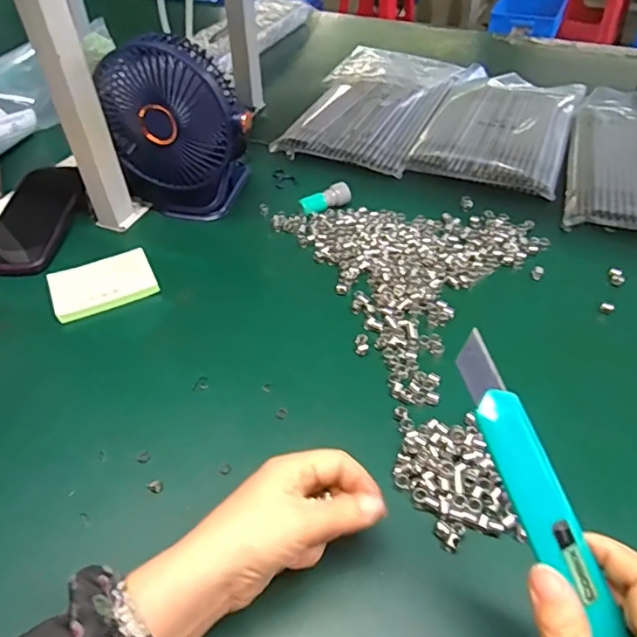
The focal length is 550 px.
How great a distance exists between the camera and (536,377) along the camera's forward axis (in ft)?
1.54

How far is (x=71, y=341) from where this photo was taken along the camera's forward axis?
19.96 inches

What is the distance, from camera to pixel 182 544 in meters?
0.29

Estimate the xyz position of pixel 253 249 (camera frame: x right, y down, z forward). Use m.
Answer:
(-0.072, -0.076, 0.602)

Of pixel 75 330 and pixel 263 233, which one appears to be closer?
pixel 75 330

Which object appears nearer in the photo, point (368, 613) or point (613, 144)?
point (368, 613)

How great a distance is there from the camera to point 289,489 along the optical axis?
0.31 meters

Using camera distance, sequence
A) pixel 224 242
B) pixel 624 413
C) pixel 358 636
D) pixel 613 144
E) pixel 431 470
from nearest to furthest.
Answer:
1. pixel 358 636
2. pixel 431 470
3. pixel 624 413
4. pixel 224 242
5. pixel 613 144

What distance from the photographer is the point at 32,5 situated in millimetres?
464

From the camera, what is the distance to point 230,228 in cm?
63.3

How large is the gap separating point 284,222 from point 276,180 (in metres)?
0.11

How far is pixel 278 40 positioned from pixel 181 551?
3.324 feet

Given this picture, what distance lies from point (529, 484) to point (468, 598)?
0.14 meters

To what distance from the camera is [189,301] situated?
1.777 feet

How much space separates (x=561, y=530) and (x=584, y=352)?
293 mm

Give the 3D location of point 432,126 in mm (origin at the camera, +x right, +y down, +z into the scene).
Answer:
(161, -272, 773)

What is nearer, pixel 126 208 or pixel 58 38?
pixel 58 38

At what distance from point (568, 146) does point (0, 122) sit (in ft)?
2.53

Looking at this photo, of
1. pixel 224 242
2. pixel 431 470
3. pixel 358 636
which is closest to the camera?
pixel 358 636

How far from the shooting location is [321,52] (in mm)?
1220

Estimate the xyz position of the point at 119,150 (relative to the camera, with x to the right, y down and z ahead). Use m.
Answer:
(-0.218, -0.184, 0.598)

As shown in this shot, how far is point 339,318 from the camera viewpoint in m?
0.52

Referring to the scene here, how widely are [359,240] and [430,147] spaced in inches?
8.61
